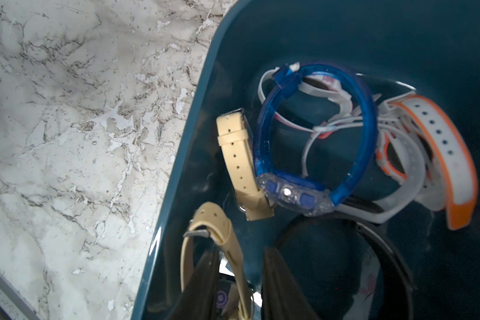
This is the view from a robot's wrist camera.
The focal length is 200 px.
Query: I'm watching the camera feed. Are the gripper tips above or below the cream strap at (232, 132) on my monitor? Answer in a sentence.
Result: In the 2D image, the gripper tips are below the cream strap at (232, 132).
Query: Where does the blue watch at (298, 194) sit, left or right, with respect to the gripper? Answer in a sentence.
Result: The lateral correction needed for the blue watch at (298, 194) is to the right.
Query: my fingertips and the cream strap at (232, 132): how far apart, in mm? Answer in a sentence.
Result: The distance from the fingertips to the cream strap at (232, 132) is 62 mm.
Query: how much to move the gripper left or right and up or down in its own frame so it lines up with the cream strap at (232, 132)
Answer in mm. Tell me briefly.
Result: Shift 2 mm left and 46 mm up.
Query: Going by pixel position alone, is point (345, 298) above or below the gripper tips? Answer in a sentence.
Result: Point (345, 298) appears below the gripper tips in the photo.
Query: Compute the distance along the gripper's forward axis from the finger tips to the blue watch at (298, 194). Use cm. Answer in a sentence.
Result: The approach-axis offset between the TCP and the blue watch at (298, 194) is 1.5 cm.
